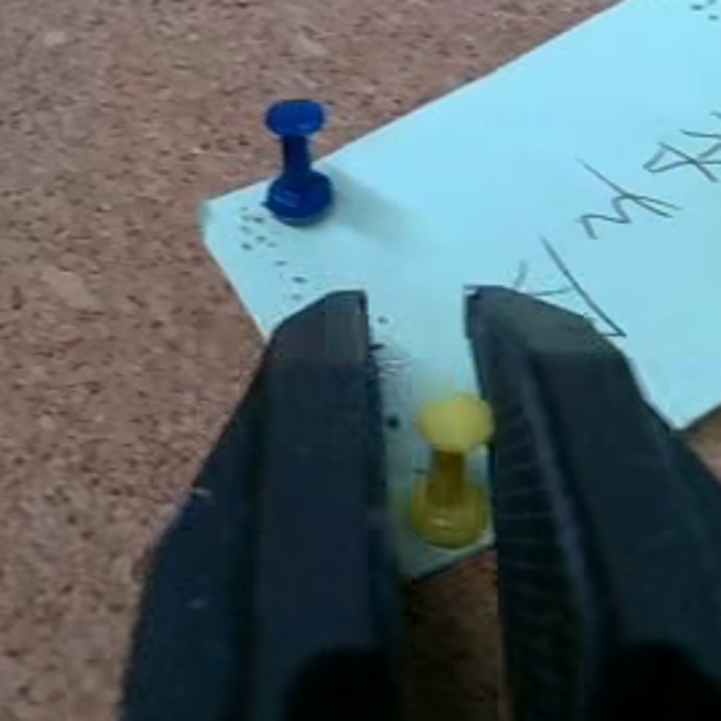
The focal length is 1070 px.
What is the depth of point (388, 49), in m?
0.143
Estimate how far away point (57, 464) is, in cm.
10.2
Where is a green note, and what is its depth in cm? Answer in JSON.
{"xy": [652, 216], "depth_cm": 11.7}
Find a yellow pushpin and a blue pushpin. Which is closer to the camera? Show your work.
Yellow pushpin: at (447, 466), depth ≈ 9.2 cm
Blue pushpin: at (297, 162), depth ≈ 11.7 cm
Comparison: 9.2 < 11.7
Closer to the camera: yellow pushpin
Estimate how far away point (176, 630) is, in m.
0.061
